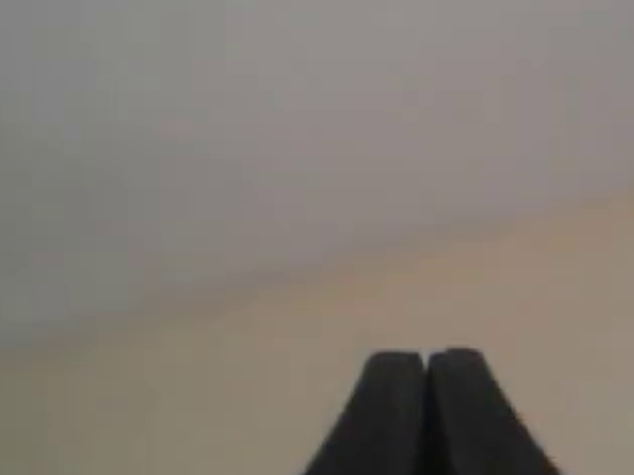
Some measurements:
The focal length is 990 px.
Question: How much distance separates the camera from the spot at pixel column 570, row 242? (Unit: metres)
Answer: Its depth is about 0.585 m.

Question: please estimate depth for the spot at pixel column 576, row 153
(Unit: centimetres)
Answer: Around 58.7 cm.

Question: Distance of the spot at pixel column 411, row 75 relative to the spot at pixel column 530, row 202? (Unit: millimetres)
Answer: The distance is about 124 mm.

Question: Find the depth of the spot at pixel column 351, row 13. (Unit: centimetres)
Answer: The spot at pixel column 351, row 13 sits about 52.4 cm away.

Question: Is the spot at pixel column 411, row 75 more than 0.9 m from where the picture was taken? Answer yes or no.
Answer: No.

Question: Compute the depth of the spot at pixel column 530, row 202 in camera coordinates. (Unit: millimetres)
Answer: 614 mm from the camera.

